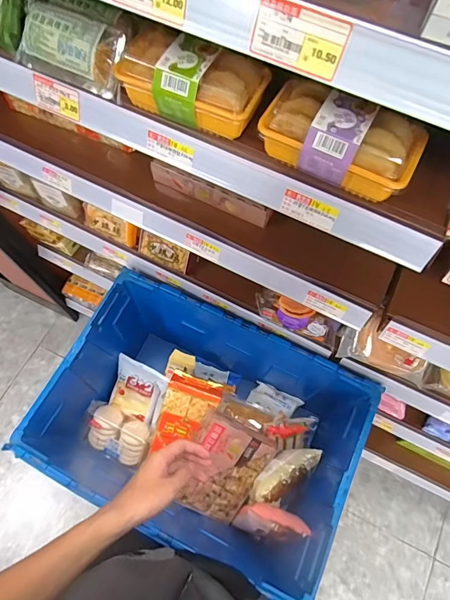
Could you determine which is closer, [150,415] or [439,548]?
[150,415]

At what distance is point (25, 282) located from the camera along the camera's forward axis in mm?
1370

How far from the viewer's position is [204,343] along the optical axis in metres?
1.03

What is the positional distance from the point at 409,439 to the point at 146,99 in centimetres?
101.8

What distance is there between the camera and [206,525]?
83.2cm

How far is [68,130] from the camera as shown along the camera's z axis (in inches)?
28.72

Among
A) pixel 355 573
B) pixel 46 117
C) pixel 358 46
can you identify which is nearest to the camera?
pixel 358 46

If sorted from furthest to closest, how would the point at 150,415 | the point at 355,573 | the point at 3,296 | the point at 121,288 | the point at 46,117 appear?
the point at 3,296 → the point at 355,573 → the point at 150,415 → the point at 121,288 → the point at 46,117

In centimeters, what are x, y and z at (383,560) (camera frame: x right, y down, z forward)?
(53.2, 87.5, 131.7)

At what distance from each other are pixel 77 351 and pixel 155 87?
54.8 cm

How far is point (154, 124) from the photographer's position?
0.48m

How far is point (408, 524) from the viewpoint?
53.37 inches

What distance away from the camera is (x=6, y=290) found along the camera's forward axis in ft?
5.48

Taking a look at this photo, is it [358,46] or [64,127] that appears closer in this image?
[358,46]

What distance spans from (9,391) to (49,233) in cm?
74.5

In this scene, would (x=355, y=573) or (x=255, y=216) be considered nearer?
(x=255, y=216)

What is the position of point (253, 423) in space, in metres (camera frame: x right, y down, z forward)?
(0.066, 0.292, 0.926)

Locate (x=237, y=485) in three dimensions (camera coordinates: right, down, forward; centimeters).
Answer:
(2.8, 41.9, 88.2)

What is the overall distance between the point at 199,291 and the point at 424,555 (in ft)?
4.03

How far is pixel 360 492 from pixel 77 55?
4.875 ft

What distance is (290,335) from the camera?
0.79 metres

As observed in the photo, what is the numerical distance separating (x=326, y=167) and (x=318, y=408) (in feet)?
2.32

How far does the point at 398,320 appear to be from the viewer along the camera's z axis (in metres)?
0.58
